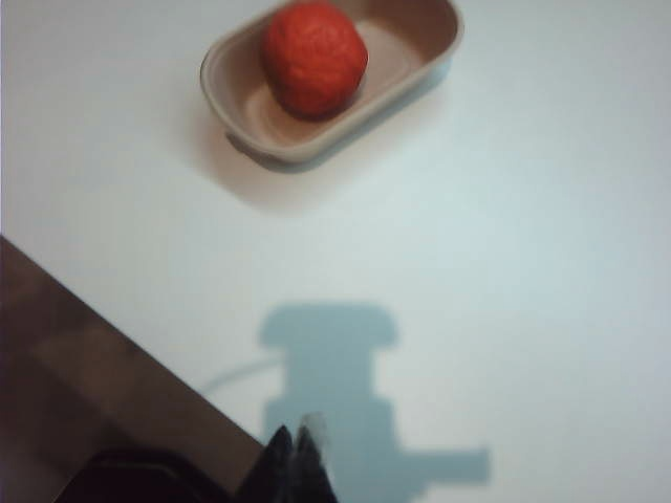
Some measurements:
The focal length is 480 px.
From where the picture was taken, the spot at [153, 104] is about 385 mm away.
The direct distance between the spot at [492, 237] and the spot at [501, 447] works out to 140 mm.
The spot at [83, 414] appears at a camera distance of 1152 mm.
The spot at [387, 259] and the spot at [298, 94] sit about 131 mm from each other.
The spot at [501, 447] sits 302 mm from the camera.
The distance between the camera and the spot at [387, 259] comes out to 341 mm.
